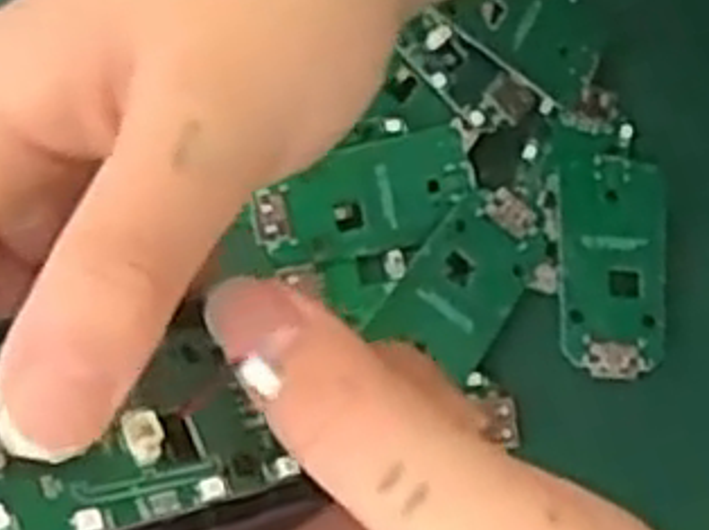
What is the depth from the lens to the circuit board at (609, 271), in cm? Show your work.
Edge pixels: (598, 140), (597, 379)
True size across the line of sight ~ 6.9 cm
Size in the image = sqrt((598 - 597)**2 + (379 - 140)**2) = 239 px
Focal length ~ 1340 px
Distance from the camera = focal length * true size / size in the image = 1340 * 6.9 / 239 = 38.7 cm
